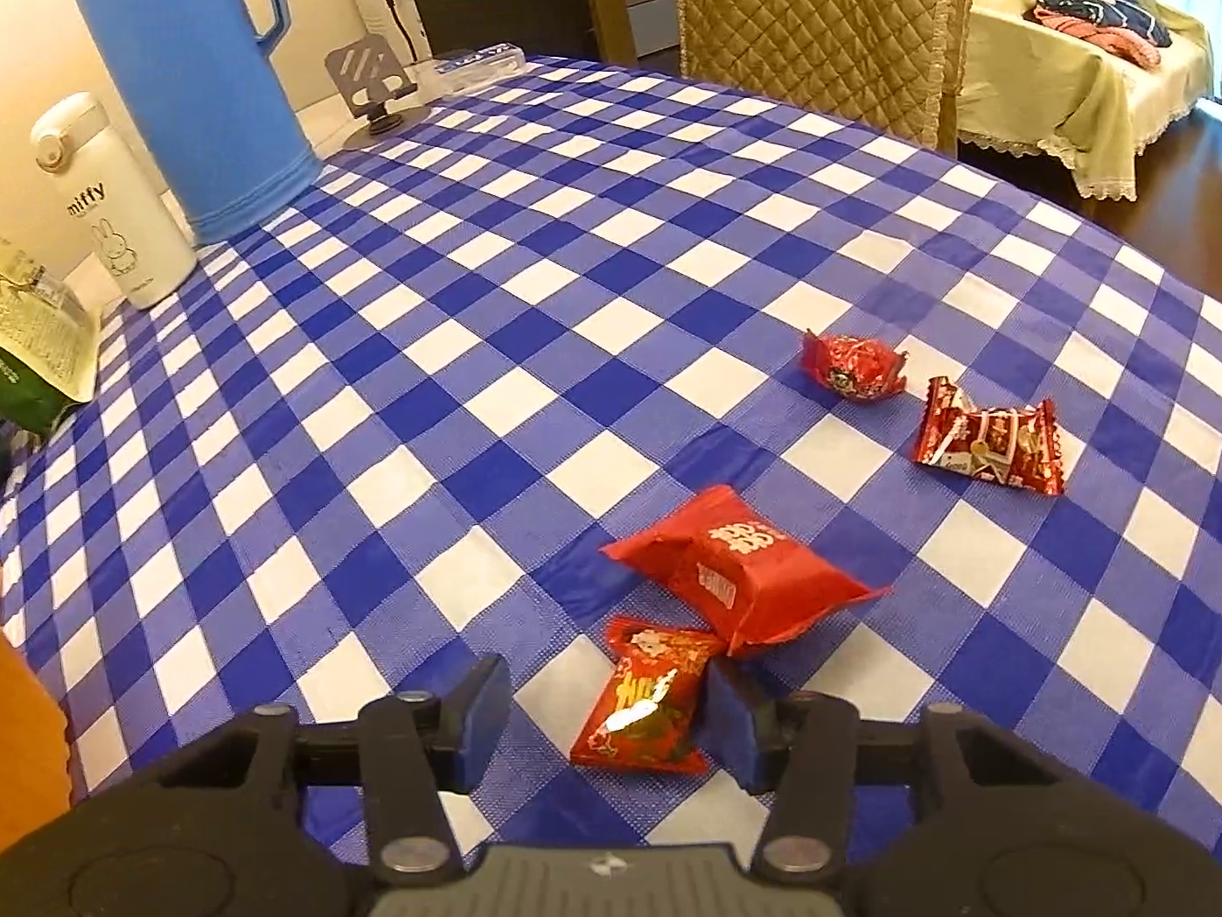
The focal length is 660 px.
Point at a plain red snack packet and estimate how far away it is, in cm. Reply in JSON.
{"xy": [752, 581], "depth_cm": 15.0}
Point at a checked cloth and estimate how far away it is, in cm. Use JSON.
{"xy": [359, 466], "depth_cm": 24.1}
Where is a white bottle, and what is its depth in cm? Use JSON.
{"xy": [135, 237], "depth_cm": 35.7}
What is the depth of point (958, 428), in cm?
18.4
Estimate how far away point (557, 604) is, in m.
0.191
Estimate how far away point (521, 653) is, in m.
0.184
